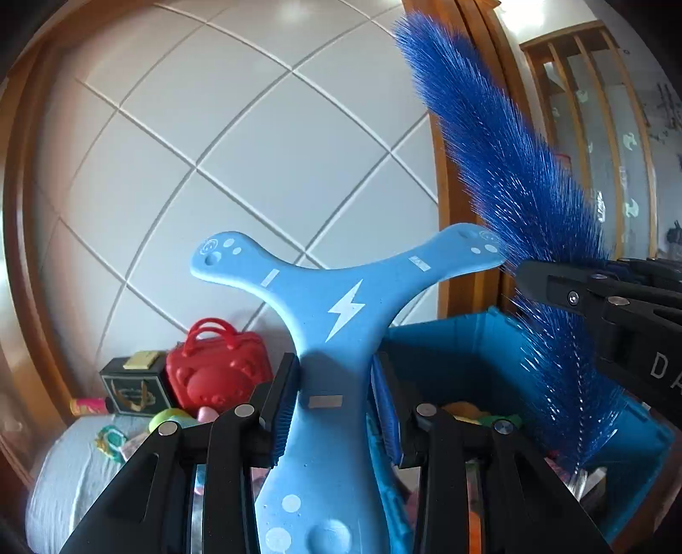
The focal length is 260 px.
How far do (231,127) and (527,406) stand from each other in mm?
1037

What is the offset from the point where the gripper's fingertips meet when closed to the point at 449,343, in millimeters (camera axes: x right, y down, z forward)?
(272, 92, 454)

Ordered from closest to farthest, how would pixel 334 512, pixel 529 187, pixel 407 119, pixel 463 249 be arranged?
pixel 334 512, pixel 529 187, pixel 463 249, pixel 407 119

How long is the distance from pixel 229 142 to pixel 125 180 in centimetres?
36.3

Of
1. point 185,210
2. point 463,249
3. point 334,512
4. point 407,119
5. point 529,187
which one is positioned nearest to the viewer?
point 334,512

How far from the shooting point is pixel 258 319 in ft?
2.586

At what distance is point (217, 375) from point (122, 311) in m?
0.428

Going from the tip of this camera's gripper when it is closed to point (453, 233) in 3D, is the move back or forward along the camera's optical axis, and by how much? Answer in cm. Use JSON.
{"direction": "forward", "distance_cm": 4.0}

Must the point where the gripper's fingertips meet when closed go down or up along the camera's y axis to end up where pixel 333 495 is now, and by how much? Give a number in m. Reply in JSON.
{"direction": "down", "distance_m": 0.040}

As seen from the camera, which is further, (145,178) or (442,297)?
(442,297)

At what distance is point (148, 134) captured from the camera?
1.792 ft

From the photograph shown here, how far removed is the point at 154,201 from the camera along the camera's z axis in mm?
615

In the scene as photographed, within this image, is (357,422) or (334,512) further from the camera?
(357,422)

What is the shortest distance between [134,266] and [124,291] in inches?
3.86

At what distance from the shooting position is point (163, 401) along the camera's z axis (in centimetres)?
63.5

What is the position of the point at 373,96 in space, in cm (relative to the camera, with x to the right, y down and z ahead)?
(12.0, -63.4, 68.4)

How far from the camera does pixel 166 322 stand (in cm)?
71.3

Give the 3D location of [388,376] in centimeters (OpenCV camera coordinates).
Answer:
(2.1, 3.4, 9.7)

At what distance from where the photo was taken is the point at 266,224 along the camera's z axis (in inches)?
28.49

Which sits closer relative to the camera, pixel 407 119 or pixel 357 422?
pixel 357 422

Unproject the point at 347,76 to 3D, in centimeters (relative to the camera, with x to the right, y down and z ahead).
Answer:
(3.7, -69.5, 64.6)

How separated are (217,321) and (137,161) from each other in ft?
1.878

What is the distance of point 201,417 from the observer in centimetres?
52.0

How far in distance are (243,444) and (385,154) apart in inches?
33.68

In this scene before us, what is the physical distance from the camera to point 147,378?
1.982 ft

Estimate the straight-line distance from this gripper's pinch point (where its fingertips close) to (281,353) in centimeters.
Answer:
74.8

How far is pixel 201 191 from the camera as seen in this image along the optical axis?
0.649 m
